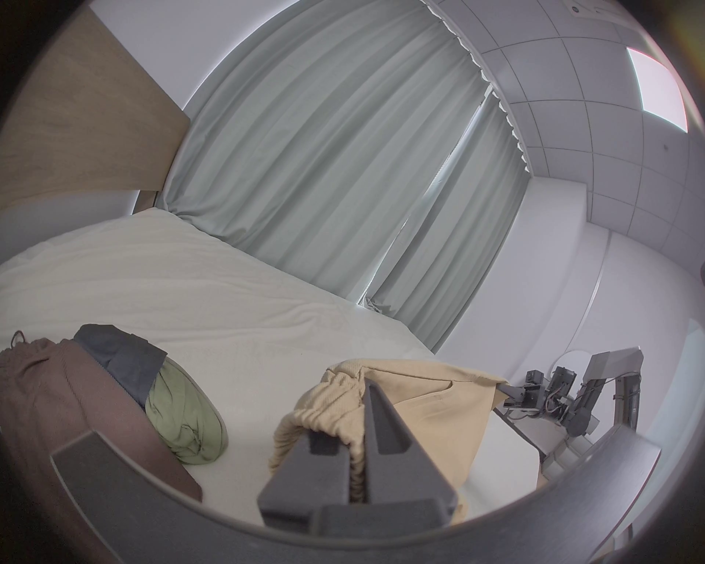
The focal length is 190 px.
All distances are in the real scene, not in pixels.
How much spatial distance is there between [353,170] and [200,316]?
106.1cm

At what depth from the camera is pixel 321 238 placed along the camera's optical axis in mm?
1144

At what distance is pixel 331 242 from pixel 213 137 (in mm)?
898

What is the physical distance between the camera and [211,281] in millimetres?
520

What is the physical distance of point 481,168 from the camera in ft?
4.466

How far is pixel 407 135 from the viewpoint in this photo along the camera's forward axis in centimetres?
105.3

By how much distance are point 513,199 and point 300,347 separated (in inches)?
104.73

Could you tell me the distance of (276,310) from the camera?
0.637 meters

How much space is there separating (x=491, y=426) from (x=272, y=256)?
1.470 metres

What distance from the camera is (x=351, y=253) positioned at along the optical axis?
4.139 feet

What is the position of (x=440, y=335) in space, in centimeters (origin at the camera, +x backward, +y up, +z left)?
(-200.6, -60.6, -99.7)

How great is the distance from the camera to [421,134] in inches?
42.92

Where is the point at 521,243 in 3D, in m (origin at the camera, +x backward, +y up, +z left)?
(-1.766, 0.461, -2.000)

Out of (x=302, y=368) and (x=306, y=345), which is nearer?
(x=302, y=368)

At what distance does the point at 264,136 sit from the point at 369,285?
1.171 m

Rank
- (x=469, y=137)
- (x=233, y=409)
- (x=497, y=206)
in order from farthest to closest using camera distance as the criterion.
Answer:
(x=497, y=206), (x=469, y=137), (x=233, y=409)

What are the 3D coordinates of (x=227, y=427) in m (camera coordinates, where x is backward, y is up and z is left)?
(-0.209, -0.219, 0.188)

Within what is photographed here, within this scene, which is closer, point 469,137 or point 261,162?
point 261,162

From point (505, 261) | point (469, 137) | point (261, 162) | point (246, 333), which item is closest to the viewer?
point (246, 333)

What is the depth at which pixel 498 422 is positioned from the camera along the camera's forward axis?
2.332ft

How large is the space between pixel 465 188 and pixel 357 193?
0.990 meters

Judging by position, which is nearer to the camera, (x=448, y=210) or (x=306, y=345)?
(x=306, y=345)

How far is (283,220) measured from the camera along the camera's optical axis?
101.2 cm
